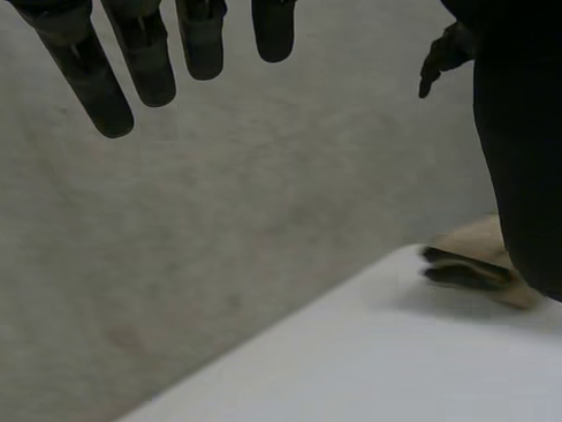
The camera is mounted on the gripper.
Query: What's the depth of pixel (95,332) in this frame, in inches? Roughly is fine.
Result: Approximately 24 inches.
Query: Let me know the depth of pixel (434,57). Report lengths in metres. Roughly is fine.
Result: 0.48 metres, roughly.
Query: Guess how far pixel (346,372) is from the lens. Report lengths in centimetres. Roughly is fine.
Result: Somewhere near 54 centimetres.
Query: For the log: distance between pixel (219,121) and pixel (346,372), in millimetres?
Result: Somewhere around 445 millimetres.
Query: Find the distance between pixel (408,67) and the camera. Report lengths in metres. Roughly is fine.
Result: The depth is 1.05 metres.
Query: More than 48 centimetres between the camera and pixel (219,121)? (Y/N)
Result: Y
